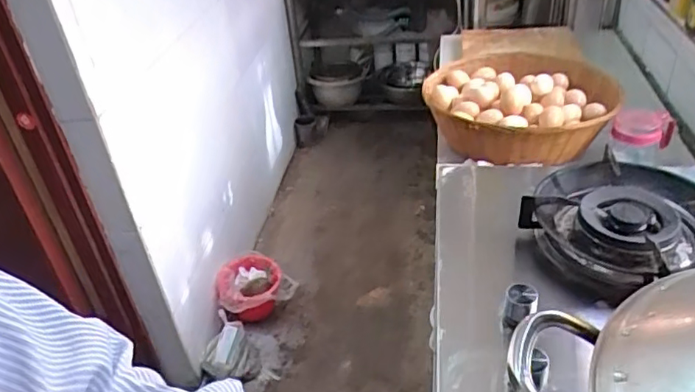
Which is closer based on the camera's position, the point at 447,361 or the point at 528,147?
the point at 447,361

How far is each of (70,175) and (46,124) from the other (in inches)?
4.96

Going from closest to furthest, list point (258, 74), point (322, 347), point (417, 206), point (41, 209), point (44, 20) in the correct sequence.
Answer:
point (44, 20) < point (41, 209) < point (322, 347) < point (417, 206) < point (258, 74)

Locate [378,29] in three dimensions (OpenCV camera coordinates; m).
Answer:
(0.118, -0.626, 2.140)

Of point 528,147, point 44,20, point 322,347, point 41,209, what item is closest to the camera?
point 528,147

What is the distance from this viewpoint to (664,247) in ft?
2.22

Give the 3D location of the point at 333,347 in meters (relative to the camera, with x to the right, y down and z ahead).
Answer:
(-0.042, 0.469, 1.759)

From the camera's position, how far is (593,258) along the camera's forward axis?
27.45 inches

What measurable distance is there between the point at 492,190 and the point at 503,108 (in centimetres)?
24.4

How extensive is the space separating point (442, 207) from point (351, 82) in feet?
5.18

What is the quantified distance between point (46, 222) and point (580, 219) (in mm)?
1111

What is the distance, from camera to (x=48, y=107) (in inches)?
45.63

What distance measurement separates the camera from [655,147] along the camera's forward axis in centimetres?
96.2

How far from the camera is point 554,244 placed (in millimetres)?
722

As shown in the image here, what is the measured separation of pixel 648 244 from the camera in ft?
2.20

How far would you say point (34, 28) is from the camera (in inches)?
42.34

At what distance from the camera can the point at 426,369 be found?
1.59 m

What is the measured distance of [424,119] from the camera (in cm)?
231.3

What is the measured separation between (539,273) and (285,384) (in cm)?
106.8

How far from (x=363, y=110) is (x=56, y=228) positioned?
1.42m

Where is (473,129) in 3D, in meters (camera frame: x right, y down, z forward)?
(0.223, -0.118, 1.009)

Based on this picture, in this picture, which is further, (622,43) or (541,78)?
(622,43)
